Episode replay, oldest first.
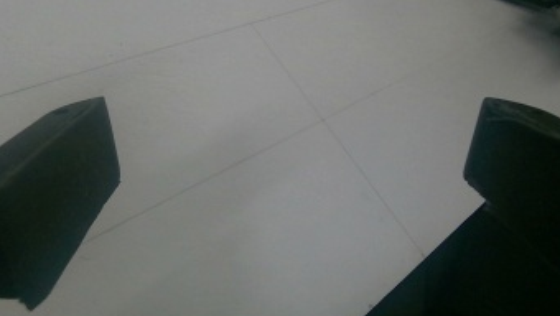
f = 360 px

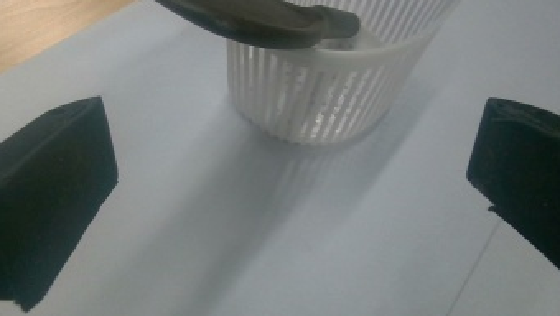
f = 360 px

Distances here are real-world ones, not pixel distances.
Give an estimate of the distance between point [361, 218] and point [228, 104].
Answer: Approx. 112 millimeters.
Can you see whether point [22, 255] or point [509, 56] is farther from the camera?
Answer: Point [509, 56].
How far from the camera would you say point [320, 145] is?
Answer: Approx. 231 millimeters.
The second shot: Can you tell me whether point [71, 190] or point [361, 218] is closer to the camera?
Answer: Point [71, 190].
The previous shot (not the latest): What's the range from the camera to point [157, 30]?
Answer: Approx. 233 millimeters.
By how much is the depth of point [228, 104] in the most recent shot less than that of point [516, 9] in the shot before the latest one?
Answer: 157 millimeters.
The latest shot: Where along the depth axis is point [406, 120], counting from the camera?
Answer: Approx. 250 millimeters.
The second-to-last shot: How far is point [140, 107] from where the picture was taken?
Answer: Approx. 205 millimeters.
